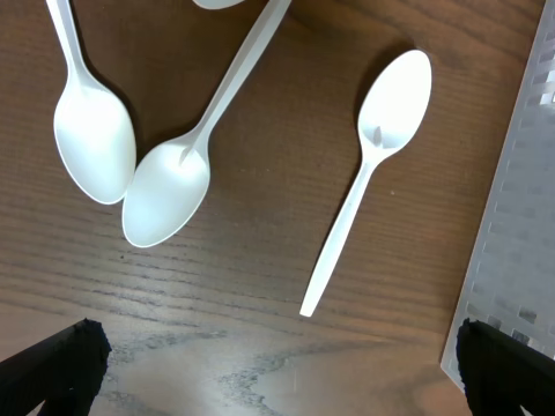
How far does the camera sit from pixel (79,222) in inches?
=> 7.9 inches
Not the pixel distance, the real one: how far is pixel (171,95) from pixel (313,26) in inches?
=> 3.5 inches
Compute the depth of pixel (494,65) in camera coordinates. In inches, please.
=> 9.4 inches
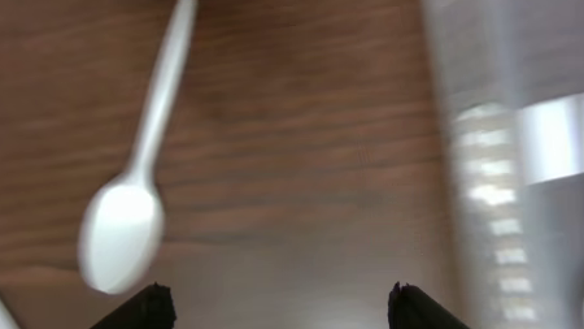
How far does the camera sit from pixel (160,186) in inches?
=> 9.4 inches
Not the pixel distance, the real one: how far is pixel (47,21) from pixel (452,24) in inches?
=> 9.1 inches
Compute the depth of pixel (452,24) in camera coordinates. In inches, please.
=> 9.5 inches
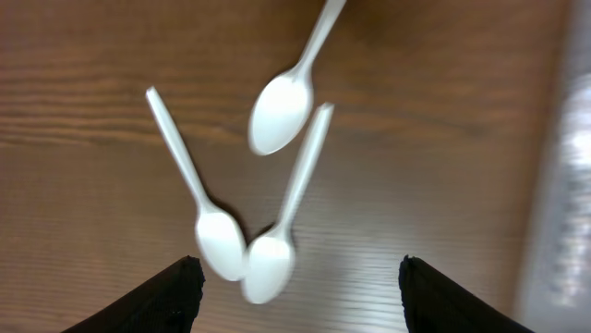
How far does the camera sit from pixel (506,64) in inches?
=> 7.9 inches
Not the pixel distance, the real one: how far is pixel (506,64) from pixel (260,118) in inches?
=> 6.8 inches
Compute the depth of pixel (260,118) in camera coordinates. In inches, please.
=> 8.8 inches
